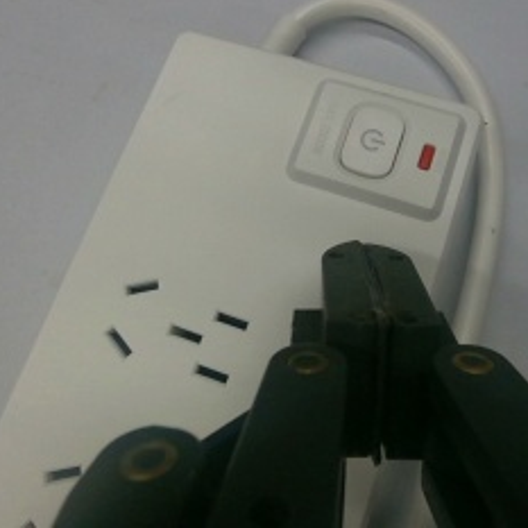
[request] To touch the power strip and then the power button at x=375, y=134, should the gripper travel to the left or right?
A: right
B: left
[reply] A
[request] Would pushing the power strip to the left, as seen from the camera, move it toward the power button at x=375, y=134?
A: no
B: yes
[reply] A
